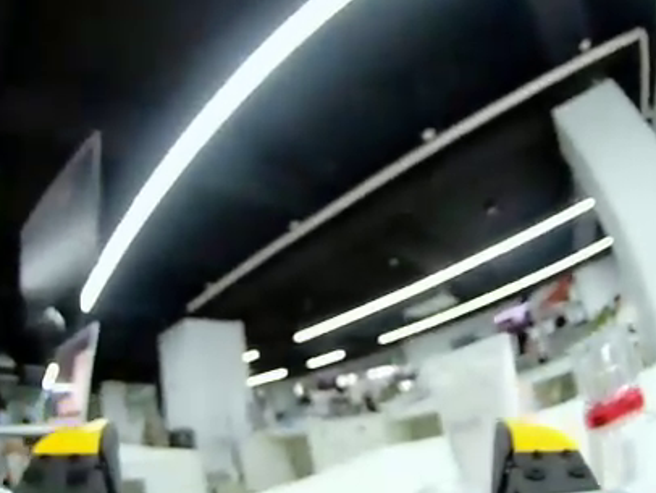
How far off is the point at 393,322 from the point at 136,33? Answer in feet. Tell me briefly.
Approximately 16 feet.
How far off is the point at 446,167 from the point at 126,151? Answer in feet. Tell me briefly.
Approximately 9 feet.
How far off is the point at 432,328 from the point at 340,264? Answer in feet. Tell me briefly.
Approximately 6 feet.
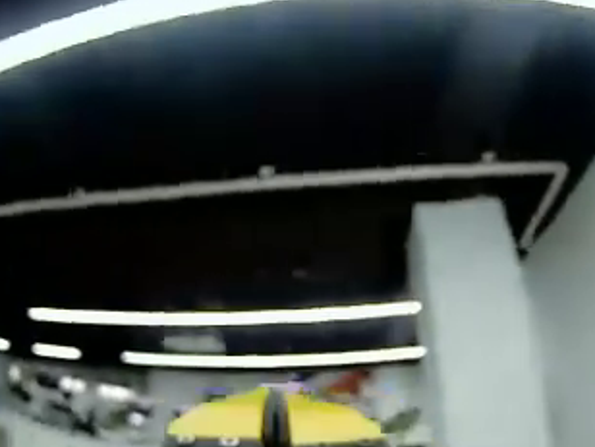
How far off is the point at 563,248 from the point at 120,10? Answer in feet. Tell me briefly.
Approximately 12 feet.
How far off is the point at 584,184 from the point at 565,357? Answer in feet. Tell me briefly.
Approximately 5 feet.
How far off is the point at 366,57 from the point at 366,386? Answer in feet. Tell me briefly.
Approximately 13 feet.
